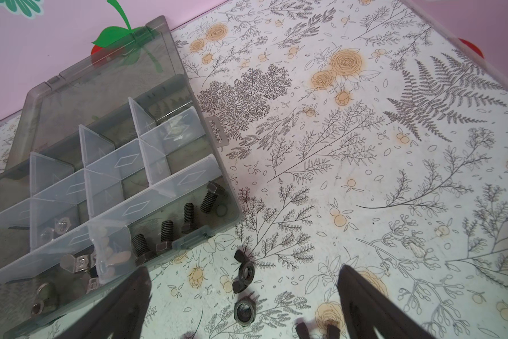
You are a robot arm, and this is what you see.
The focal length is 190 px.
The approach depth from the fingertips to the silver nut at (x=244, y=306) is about 0.056 m.
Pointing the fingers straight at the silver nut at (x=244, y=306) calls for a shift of 0.002 m right and 0.122 m down.
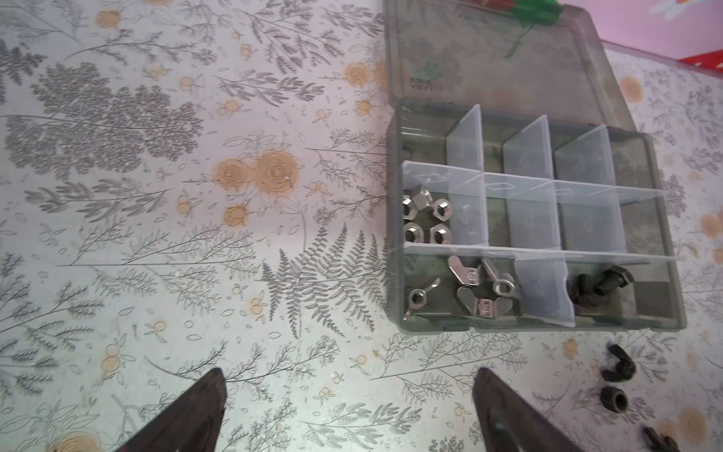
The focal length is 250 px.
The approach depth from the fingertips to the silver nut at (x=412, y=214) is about 0.177 m.
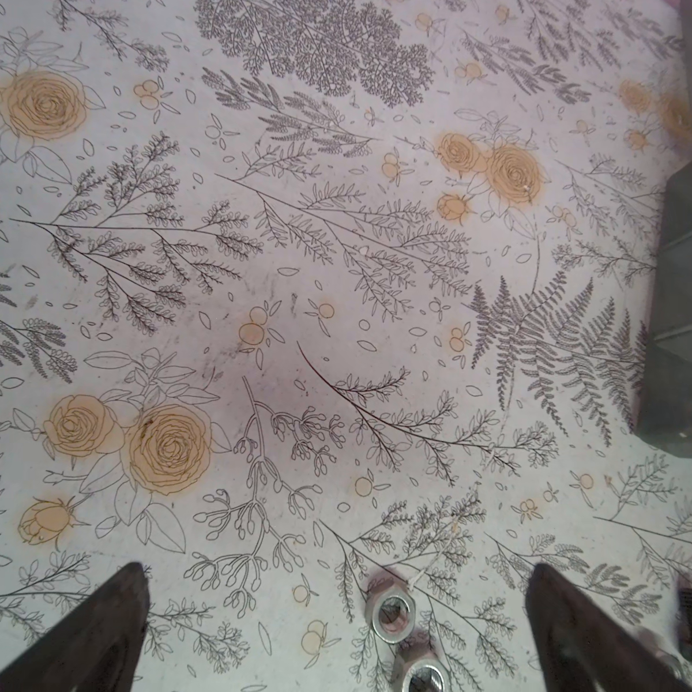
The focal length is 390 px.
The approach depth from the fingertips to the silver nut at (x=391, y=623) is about 0.054 m.
